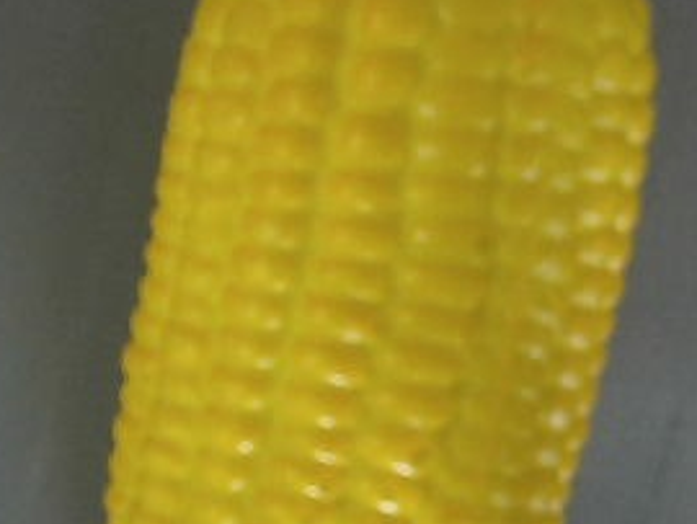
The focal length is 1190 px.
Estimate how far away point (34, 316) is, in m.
0.17
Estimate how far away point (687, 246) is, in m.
0.16
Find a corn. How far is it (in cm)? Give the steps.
Position in the image: (404, 163)
Opposite edges: (124, 378), (576, 460)
Size in the image = √((576 - 124)² + (460 - 378)²) = 459 px
True size ≈ 5.0 cm
Depth = focal length · true size / size in the image = 1190 · 5.0 / 459 = 13.0 cm
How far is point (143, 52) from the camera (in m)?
0.16
